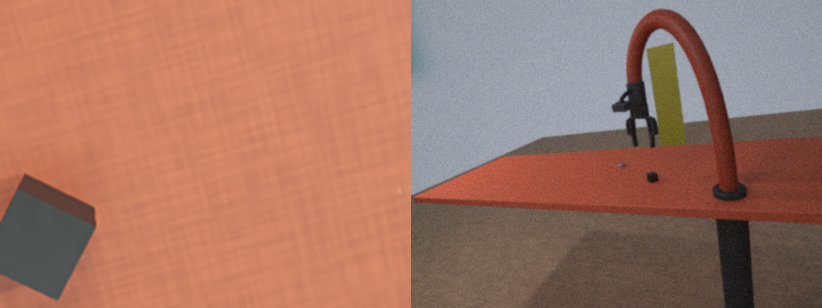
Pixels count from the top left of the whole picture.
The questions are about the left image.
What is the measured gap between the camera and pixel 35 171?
0.270 meters

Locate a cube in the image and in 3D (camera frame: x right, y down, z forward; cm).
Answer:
[40,237], at (-5.5, 2.8, 24.5)

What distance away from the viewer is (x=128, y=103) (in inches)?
10.69

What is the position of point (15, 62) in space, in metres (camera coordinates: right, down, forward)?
(-0.069, -0.033, 0.262)

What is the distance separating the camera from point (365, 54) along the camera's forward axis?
0.283 metres

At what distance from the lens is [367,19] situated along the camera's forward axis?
281 millimetres

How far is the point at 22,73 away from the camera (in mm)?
263

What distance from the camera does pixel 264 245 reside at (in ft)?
0.947

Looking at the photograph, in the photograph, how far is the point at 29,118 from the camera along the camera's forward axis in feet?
0.874

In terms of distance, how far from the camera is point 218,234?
11.23 inches
